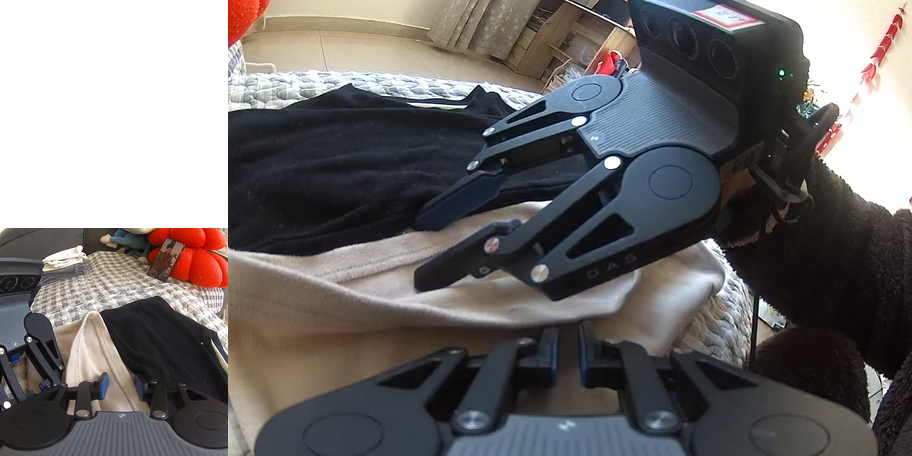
[INFO] the cream garment at [88, 354] range from camera: 185 millimeters
[INFO] the red cushion at [198, 257] range from camera: 286 millimeters
[INFO] the phone at [165, 259] range from camera: 334 millimeters
[INFO] the grey checked quilt at [119, 289] range from camera: 335 millimeters
[INFO] the soft toy at [128, 240] range from camera: 498 millimeters
[INFO] the black garment at [158, 336] range from camera: 190 millimeters
[INFO] pixel [223, 330] range from camera: 222 millimeters
[INFO] depth of pixel [67, 319]: 248 millimeters
